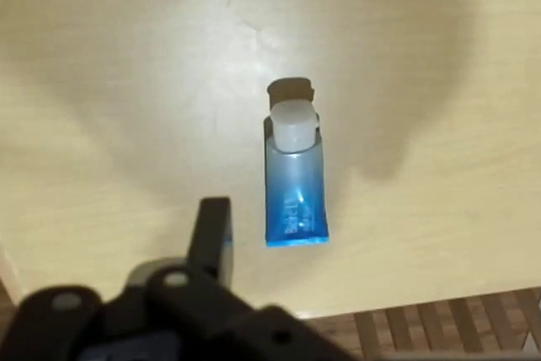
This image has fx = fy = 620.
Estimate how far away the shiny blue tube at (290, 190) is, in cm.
47.0
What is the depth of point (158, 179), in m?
0.467
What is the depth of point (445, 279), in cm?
60.6
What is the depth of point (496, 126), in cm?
48.1
